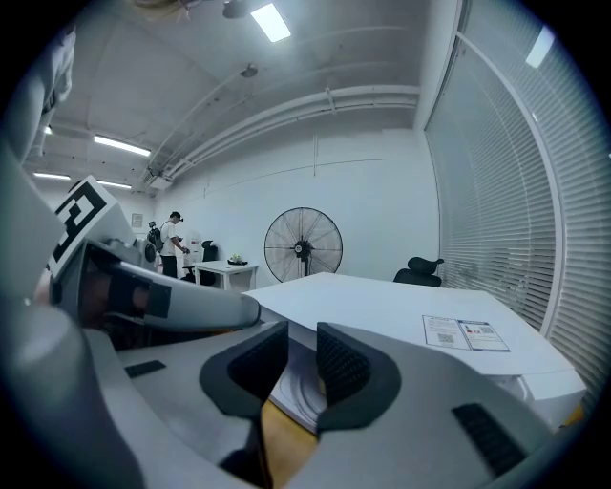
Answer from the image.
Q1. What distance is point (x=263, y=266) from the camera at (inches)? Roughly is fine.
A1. 79

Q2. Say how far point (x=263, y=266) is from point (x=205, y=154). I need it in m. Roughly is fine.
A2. 2.28

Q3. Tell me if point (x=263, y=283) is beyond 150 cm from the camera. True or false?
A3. True

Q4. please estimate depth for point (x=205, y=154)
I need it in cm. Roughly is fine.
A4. 199

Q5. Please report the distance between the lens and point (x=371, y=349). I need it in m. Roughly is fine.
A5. 0.06

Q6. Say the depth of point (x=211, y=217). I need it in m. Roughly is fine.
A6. 2.43

